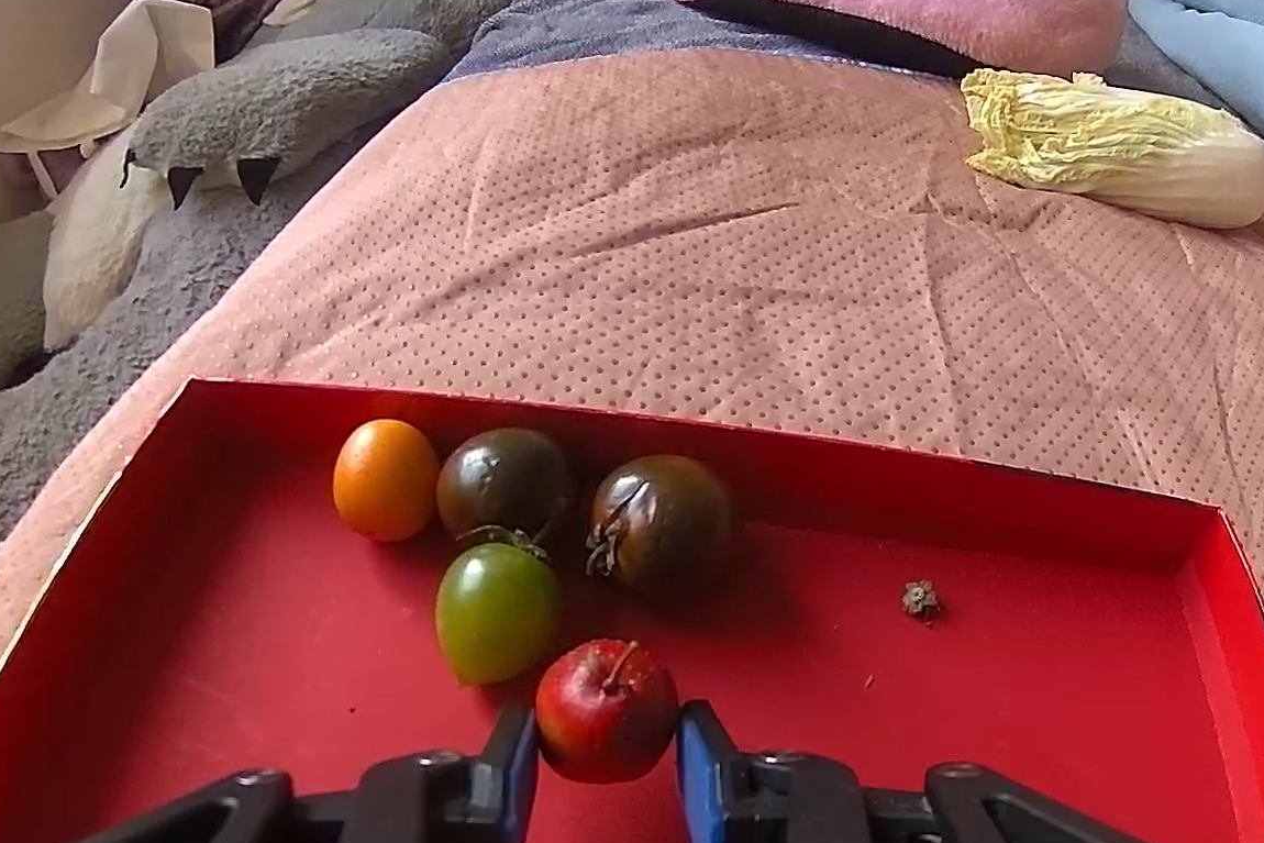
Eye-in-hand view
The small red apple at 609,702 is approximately 2.6 centimetres in width.
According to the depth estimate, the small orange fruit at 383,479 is 21.0 centimetres from the camera.
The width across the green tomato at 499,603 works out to 2.9 centimetres.
